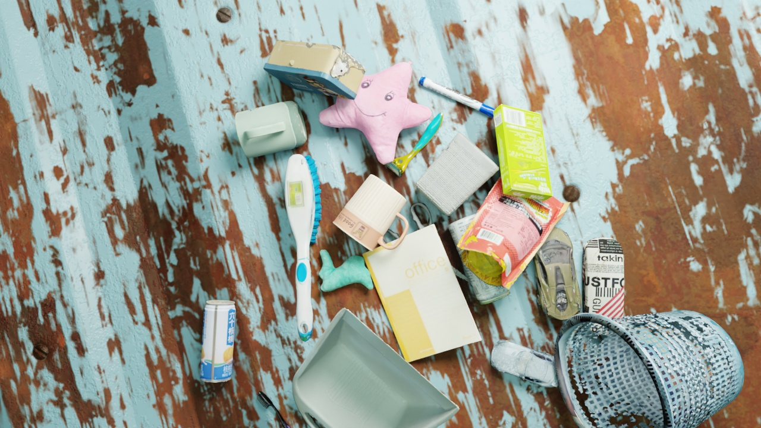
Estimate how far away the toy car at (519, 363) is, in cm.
92.0
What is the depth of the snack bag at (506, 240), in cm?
89.2
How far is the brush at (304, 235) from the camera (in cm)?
92.1
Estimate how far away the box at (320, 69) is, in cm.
91.6
